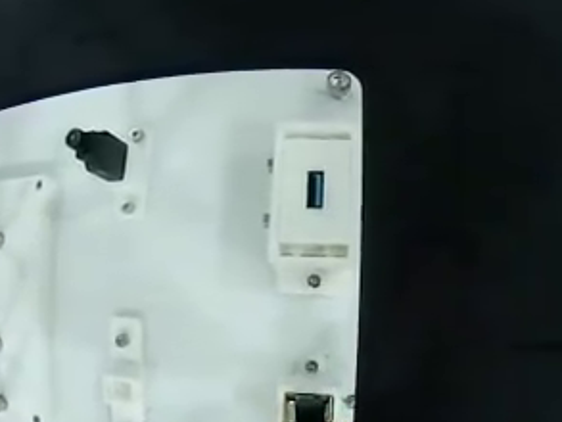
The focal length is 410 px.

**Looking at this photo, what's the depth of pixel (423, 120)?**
about 16.1 centimetres

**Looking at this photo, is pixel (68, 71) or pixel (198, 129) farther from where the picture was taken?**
pixel (68, 71)

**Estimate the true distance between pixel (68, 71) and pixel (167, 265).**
about 12.9 centimetres

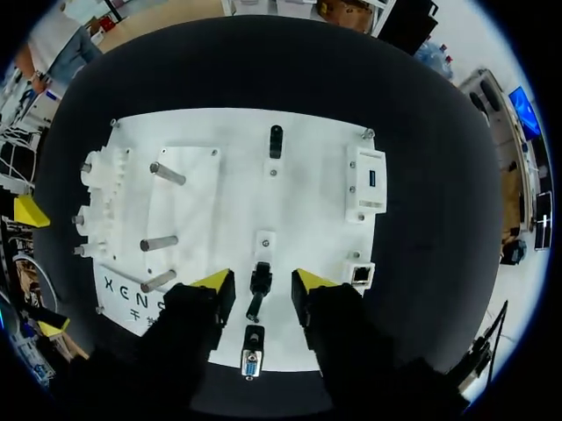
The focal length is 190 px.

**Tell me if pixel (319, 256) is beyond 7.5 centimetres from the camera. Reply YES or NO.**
YES

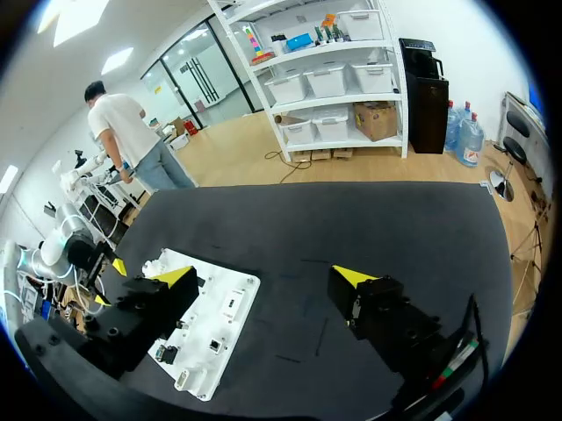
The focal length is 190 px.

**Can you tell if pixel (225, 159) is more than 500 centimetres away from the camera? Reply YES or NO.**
NO

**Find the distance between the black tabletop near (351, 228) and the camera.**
about 28.9 centimetres

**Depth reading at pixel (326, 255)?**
about 27.8 centimetres

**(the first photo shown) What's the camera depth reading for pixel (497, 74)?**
about 16.0 centimetres

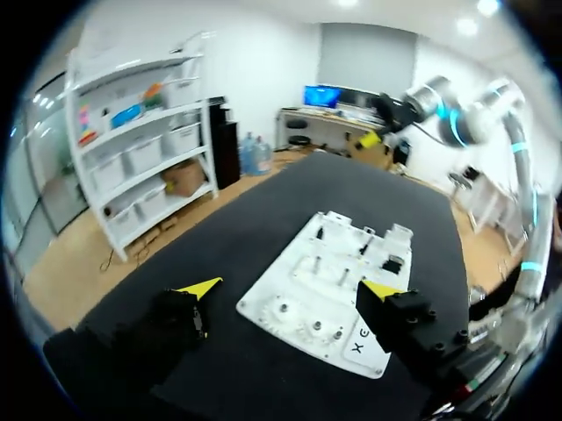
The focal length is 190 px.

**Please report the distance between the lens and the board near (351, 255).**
about 35.1 centimetres

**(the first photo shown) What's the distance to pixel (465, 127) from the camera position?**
about 15.8 centimetres

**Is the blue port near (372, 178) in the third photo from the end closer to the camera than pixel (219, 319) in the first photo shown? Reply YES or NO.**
YES

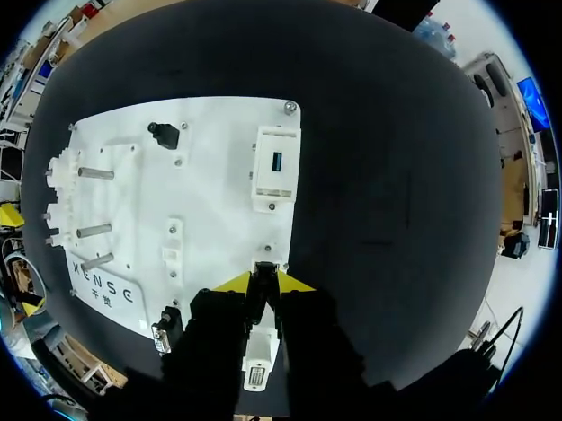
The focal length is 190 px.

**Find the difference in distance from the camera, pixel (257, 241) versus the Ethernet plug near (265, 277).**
about 3.2 centimetres

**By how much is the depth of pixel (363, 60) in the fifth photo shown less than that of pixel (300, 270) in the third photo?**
13.6 centimetres

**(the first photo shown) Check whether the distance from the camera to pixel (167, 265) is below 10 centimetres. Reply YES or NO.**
NO

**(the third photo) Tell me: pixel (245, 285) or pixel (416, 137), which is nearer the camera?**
pixel (245, 285)

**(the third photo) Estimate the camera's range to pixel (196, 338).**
about 24.2 centimetres

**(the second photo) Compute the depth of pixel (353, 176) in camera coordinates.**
about 13.2 centimetres

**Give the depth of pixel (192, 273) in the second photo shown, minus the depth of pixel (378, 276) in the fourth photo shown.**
-16.9 centimetres

